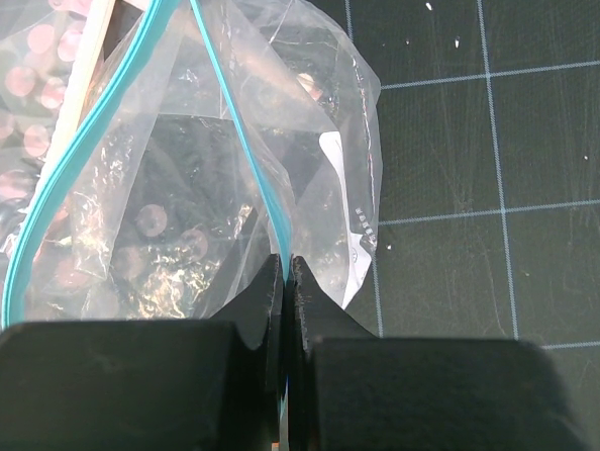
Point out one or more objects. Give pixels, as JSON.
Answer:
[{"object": "teal zipper", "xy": [89, 129]}]

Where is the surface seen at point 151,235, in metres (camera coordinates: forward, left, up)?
(0.317, 0.121, -0.008)

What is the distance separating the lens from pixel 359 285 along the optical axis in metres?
0.304

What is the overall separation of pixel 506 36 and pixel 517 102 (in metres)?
0.053

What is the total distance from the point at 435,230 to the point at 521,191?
73mm

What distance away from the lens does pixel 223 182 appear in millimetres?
318

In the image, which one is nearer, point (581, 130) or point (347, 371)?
point (347, 371)

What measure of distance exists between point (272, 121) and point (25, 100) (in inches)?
7.86

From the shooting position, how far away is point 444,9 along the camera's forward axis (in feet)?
1.025

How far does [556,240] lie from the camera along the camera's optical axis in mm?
307

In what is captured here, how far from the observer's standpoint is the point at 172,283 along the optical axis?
0.315 meters

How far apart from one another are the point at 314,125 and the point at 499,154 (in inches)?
5.76

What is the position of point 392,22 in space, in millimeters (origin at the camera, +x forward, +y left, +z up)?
(314, -74, 162)

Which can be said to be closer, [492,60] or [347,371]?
[347,371]

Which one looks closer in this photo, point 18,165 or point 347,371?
point 347,371

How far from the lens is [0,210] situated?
0.949 feet

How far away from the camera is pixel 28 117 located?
30.6cm

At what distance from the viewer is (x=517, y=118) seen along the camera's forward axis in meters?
0.309
